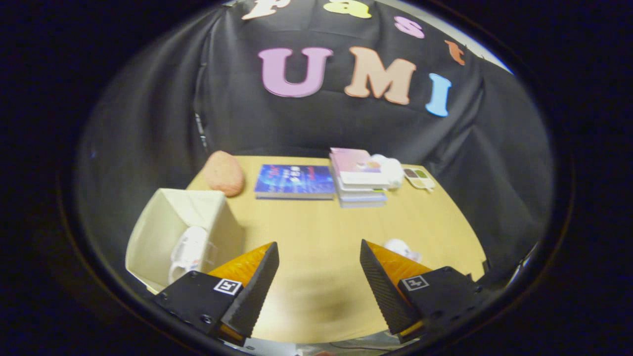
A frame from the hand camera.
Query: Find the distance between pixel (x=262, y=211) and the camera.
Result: Around 18.5 inches.
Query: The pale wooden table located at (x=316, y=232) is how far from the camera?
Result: Roughly 16.9 inches.
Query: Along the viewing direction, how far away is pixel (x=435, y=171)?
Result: Close to 35.1 inches.
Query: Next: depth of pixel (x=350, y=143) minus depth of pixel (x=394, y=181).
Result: 10.2 inches, approximately.
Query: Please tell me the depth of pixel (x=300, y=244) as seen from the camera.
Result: 15.4 inches, roughly.
